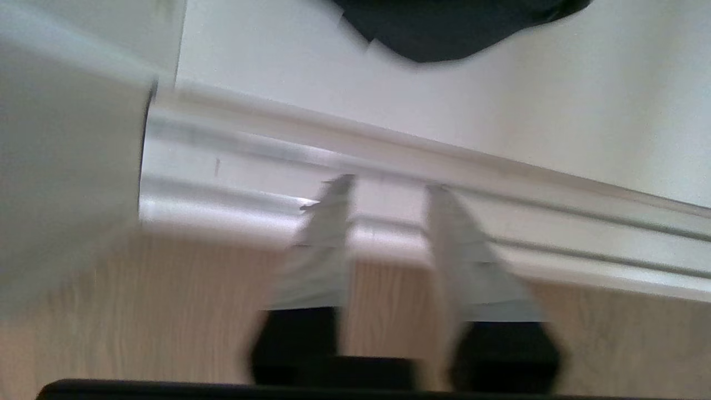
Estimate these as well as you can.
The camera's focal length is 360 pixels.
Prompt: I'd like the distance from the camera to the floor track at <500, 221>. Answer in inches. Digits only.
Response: 13.2

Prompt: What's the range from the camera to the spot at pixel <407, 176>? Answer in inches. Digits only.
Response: 12.0

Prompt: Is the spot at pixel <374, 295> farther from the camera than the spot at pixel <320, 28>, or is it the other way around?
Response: spot at pixel <374, 295>

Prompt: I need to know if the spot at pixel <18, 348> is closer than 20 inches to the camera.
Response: yes

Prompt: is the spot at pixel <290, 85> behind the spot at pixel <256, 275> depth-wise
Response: no

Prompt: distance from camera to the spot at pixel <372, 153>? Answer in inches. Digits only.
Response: 11.5

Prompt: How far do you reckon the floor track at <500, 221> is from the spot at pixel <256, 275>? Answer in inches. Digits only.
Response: 9.4

